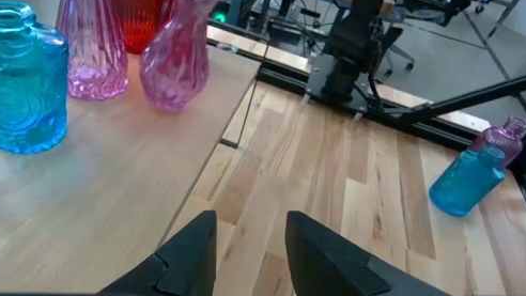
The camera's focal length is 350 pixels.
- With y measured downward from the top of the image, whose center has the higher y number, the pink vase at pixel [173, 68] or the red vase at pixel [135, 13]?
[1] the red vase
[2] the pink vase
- 2
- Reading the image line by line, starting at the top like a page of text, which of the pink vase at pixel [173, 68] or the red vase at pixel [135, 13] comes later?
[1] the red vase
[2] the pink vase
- 2
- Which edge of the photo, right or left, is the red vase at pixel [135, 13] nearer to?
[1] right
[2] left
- 2
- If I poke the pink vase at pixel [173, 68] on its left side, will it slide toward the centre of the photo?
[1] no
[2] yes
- 2
